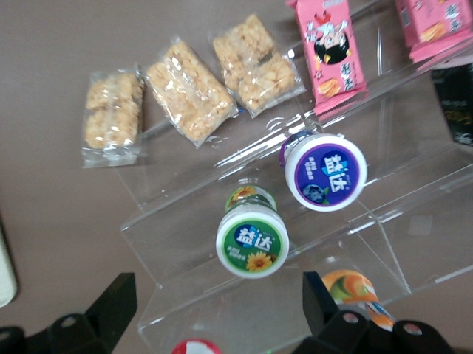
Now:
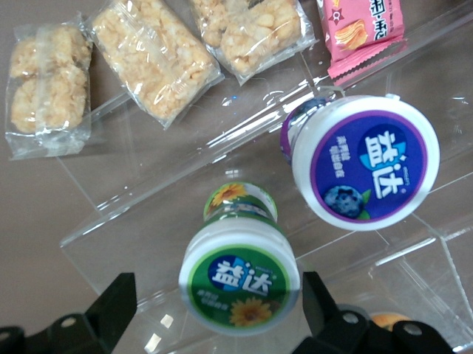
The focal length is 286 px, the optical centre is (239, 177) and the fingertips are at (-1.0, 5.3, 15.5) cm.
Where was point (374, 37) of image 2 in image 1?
[344, 89]
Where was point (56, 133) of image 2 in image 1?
[118, 149]
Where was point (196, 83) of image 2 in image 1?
[221, 116]
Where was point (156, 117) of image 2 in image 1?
[191, 139]
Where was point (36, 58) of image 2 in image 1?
[106, 96]
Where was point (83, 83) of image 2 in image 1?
[137, 113]
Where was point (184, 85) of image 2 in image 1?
[212, 117]
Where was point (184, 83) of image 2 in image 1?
[212, 116]
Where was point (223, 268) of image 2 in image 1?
[243, 232]
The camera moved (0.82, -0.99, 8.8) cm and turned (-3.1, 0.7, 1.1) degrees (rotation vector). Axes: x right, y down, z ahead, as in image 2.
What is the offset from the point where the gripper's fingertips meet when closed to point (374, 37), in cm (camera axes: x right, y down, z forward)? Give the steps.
In image 1: (344, 89)
Lens distortion: small
With the camera's turn undone = (344, 89) rotated by (3.1, -0.7, -1.1) degrees = (340, 70)
Disparity in x = 340 - 374 = -34 px
Pixels from centre = 340 - 239 = 101 px
Depth = (focal length * move right - pixels from centre * move ahead) / disparity = (286 * 0.82 - 101 * 8.8) / (-34) = (234.52 - 888.8) / (-34) = -654.28 / (-34) = 19.2 cm
Right of the camera ≈ 9.2 cm
Down from the camera ≈ -9.5 cm
From the fingertips = (right, down, depth) - fingertips = (9.2, -9.5, 19.2) - (-1.0, 5.3, 15.5) = (10.2, -14.8, 3.7) cm
Would closing now pinch that exact spot? no
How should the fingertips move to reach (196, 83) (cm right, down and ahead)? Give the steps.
In image 1: (221, 116)
Lens distortion: small
With the camera's turn undone = (221, 116) rotated by (3.1, -0.7, -1.1) degrees = (216, 100)
Disparity in x = 216 - 196 = 20 px
Pixels from centre = 216 - 239 = -23 px
Depth = (focal length * move right - pixels from centre * move ahead) / disparity = (286 * 0.82 - (-23) * 8.8) / 20 = (234.52 - (-202.4)) / 20 = 436.92 / 20 = 21.8 cm
Right of the camera = (x - centre x) * depth / focal length = (196 - 239) * 21.8 / 286 = -3.3 cm
Down from the camera = (y - centre y) * depth / focal length = (83 - 177) * 21.8 / 286 = -7.2 cm
From the fingertips = (right, down, depth) - fingertips = (-3.3, -7.2, 21.8) - (-1.0, 5.3, 15.5) = (-2.3, -12.5, 6.3) cm
Would closing now pinch that exact spot? no
